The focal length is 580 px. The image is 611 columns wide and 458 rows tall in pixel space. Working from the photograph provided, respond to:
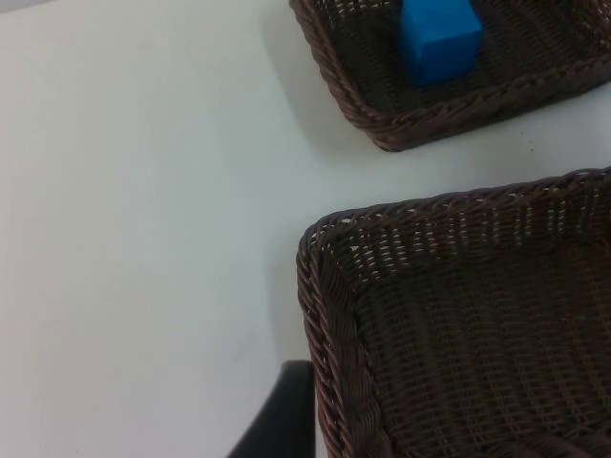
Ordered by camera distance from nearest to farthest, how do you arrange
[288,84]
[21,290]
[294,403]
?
[294,403] < [21,290] < [288,84]

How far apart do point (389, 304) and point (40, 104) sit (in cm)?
35.6

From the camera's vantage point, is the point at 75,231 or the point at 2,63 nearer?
the point at 75,231

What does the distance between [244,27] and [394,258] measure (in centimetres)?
28.7

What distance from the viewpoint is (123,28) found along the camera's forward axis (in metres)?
0.56

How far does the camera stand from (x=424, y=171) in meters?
0.48

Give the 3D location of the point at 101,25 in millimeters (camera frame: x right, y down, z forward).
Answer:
(-199, -206, 568)

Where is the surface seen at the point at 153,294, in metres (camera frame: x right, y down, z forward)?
(-0.116, 0.041, 0.437)

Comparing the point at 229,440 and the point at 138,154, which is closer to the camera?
the point at 229,440

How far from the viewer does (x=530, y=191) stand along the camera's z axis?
1.302 ft

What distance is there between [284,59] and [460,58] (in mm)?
160

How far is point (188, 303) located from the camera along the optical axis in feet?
1.42

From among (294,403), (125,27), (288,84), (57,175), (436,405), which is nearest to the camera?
(294,403)

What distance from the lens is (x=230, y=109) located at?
1.695ft

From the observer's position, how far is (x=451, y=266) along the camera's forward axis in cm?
42.6

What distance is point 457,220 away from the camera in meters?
0.40

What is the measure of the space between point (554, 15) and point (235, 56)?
0.29m

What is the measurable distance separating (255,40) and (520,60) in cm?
23.9

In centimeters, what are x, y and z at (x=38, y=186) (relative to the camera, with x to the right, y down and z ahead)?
(-22.1, -4.4, 48.4)

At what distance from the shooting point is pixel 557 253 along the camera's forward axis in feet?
1.41

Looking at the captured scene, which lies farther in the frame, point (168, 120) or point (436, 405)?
point (168, 120)

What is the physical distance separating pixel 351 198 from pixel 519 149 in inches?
5.79

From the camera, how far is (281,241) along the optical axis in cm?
45.5
